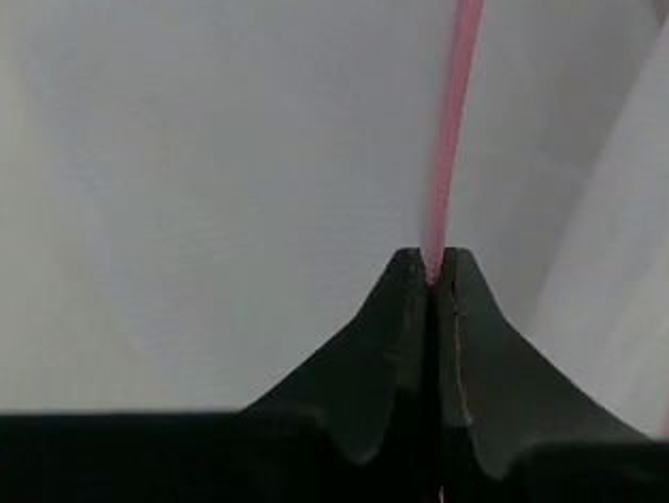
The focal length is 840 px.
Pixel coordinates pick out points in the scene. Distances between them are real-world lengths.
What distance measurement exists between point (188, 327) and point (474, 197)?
0.290 feet

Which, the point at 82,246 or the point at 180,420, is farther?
the point at 82,246

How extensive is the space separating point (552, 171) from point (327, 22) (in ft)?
0.219

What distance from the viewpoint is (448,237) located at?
0.695 ft

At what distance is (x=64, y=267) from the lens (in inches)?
9.53

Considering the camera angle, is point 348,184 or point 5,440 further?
point 348,184

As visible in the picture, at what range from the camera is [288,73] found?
20.9cm

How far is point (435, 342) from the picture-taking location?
10.3 centimetres

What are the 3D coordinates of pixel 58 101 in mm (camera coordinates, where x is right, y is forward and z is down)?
(-72, 225, -40)

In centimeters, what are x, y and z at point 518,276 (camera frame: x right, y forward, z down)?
(4.7, 20.9, 0.6)

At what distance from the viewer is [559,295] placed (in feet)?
0.676

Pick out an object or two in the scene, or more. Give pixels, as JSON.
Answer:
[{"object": "mesh", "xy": [248, 35]}]

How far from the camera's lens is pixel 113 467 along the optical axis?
0.035 meters

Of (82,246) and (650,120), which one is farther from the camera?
(82,246)

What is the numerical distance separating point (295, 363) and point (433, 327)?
0.430 ft

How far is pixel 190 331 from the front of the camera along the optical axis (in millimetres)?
240

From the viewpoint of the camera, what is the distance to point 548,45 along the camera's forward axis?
19.1 centimetres

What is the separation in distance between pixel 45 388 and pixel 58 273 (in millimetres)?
37
